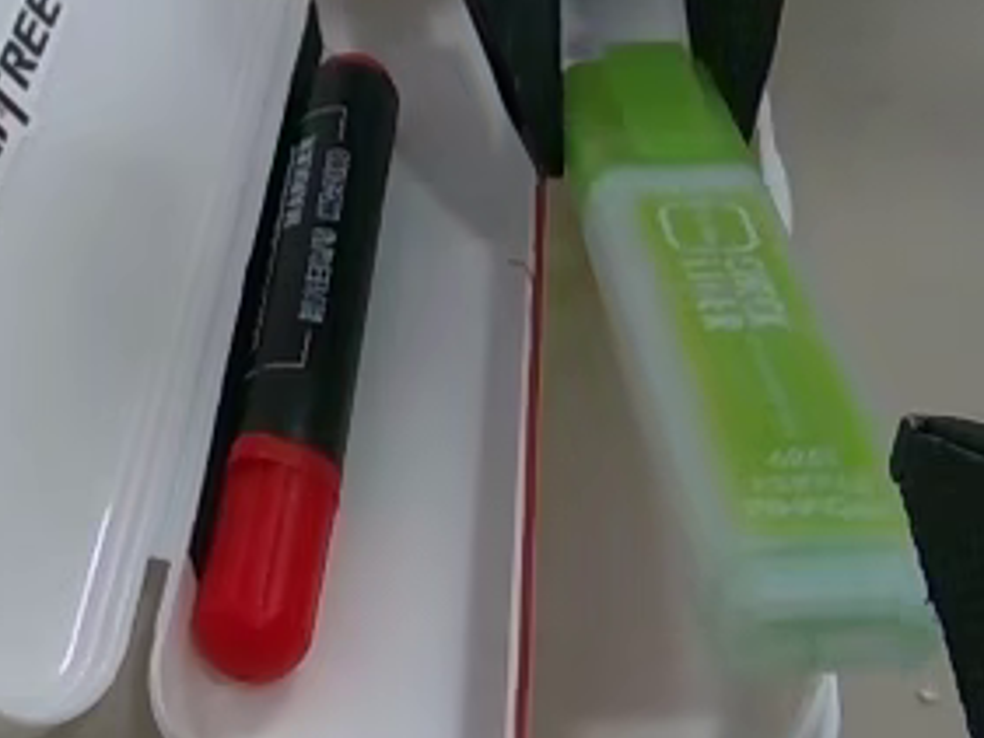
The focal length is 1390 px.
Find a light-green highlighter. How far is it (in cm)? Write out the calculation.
Location: (744, 393)
Edge pixels: (639, 399), (821, 335)
Size in the image = √((821 - 639)² + (399 - 335)²) = 193 px
Actual size ≈ 2.4 cm
Distance from the camera = focal length × actual size / size in the image = 1390 × 2.4 / 193 = 17.3 cm
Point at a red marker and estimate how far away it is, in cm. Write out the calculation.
Location: (299, 372)
Edge pixels: (255, 359), (354, 379)
Size in the image = √((354 - 255)² + (379 - 359)²) = 101 px
Actual size ≈ 1.6 cm
Distance from the camera = focal length × actual size / size in the image = 1390 × 1.6 / 101 = 22.0 cm
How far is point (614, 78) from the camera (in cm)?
22.0
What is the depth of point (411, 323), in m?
0.235
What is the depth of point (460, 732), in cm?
18.8
